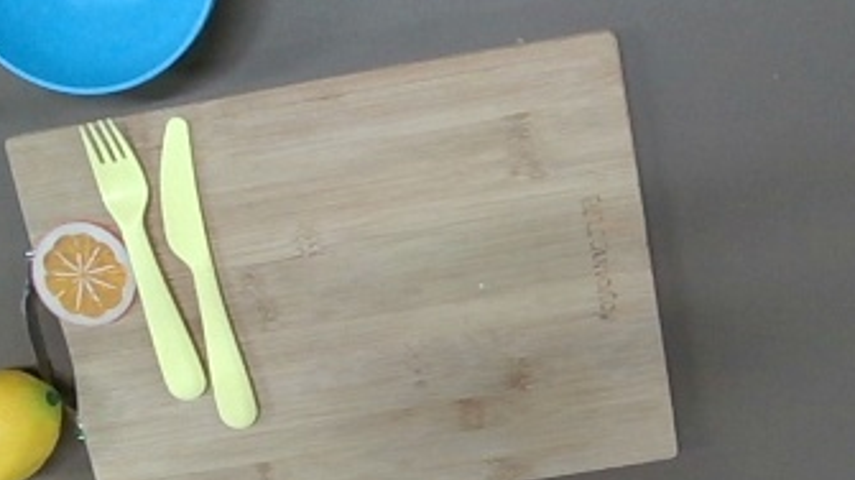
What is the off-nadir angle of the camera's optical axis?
13 deg.
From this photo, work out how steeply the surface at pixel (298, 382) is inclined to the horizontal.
1 deg.
